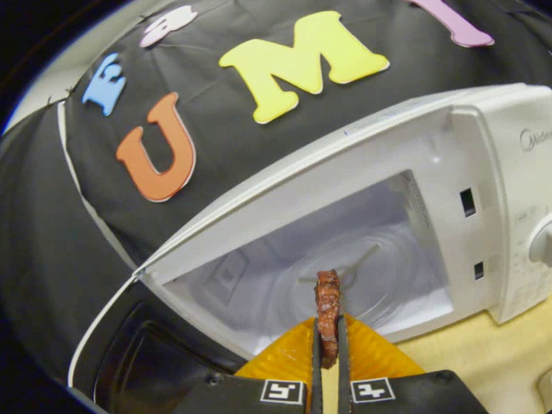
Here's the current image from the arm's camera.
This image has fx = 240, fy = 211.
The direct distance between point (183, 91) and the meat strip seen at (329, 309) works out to 64.5 cm.
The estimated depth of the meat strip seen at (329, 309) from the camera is 12.9 cm.
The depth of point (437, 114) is 10.3 cm.
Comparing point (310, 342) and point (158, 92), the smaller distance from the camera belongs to point (310, 342).
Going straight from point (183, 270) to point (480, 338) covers 33.5 cm.
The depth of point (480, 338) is 13.5 cm.
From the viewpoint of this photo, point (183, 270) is 21.6 cm away.
